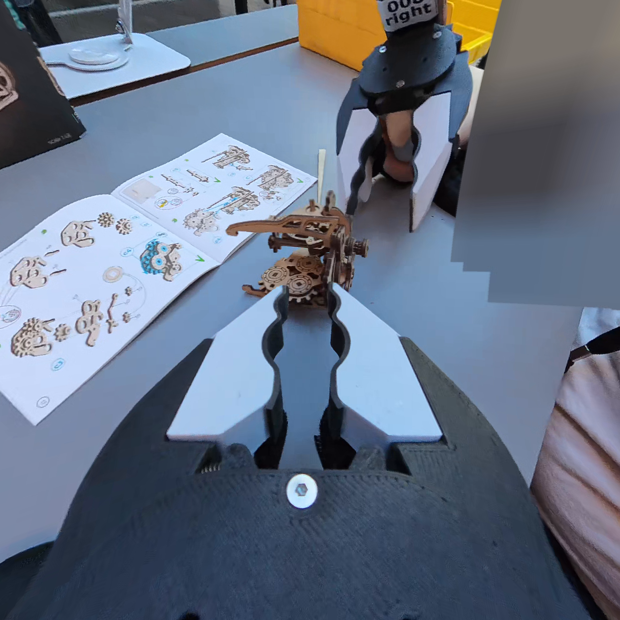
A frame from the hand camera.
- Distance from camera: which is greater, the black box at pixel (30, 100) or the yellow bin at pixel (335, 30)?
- The yellow bin
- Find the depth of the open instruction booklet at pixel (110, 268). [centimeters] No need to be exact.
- 20 centimeters
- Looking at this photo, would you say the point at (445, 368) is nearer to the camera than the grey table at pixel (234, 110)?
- Yes
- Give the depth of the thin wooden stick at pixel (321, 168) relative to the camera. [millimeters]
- 301 millimeters
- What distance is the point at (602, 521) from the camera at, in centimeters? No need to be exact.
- 20 centimeters
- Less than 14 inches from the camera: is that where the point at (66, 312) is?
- Yes
